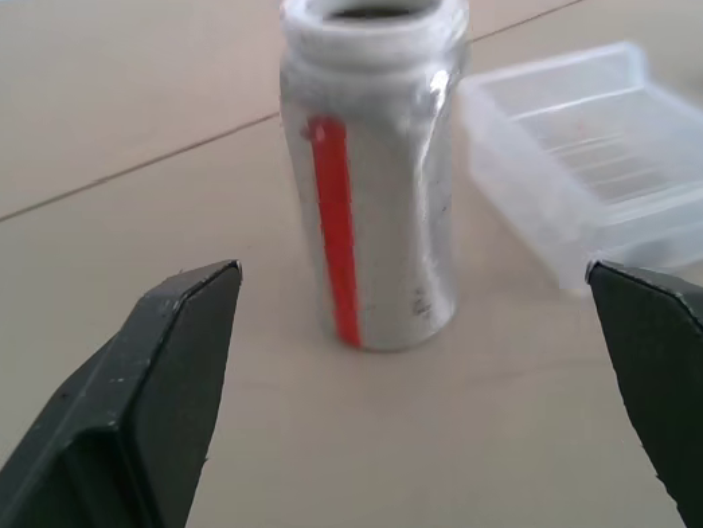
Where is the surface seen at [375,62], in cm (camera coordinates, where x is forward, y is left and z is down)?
(12.3, -0.6, -4.8)

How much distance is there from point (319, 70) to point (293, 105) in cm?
1.3

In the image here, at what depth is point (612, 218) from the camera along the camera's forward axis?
16.6 centimetres

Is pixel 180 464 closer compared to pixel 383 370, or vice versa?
pixel 180 464

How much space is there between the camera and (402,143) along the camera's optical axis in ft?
0.444

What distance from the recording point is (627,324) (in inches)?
3.45

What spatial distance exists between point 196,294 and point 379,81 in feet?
0.238

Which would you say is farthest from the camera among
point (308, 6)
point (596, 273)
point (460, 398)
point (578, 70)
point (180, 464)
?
point (578, 70)

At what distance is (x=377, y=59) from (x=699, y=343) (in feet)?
0.293

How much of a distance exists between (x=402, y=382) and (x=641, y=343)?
0.339 feet

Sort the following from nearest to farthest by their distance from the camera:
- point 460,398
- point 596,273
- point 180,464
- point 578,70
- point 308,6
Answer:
point 180,464, point 596,273, point 308,6, point 460,398, point 578,70

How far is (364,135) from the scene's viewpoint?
0.438 feet

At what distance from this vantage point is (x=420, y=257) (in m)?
0.165

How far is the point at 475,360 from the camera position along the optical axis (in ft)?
0.595

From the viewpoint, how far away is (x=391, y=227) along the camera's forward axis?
0.154 m

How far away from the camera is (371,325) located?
180 millimetres

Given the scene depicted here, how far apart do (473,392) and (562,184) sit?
0.076 m

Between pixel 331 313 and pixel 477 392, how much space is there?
0.056 meters

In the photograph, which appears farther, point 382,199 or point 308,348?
point 308,348

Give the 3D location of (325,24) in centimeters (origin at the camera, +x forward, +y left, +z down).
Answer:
(12.4, 0.6, -5.7)

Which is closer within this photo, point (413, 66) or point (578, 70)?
point (413, 66)

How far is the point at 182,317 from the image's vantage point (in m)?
0.075

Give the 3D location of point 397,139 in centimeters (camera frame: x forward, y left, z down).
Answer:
(13.4, -1.2, -3.2)
